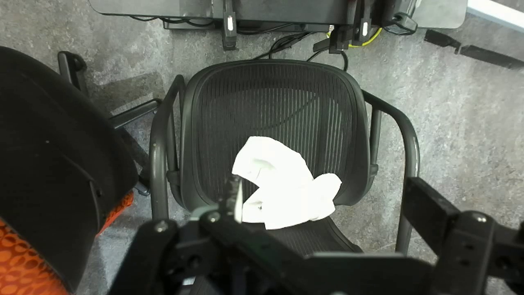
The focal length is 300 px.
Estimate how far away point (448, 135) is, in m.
1.370
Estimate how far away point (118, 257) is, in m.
1.378
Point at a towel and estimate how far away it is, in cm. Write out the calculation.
Pixel: (290, 201)
Edges: (232, 172), (333, 203)
Size in pixels = sqrt((333 - 232)**2 + (203 - 172)**2) = 106 px
True size ~ 30.2 cm
Distance = focal length * true size / size in pixels = 300 * 30.2 / 106 = 85.5 cm
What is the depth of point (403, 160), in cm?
136.9
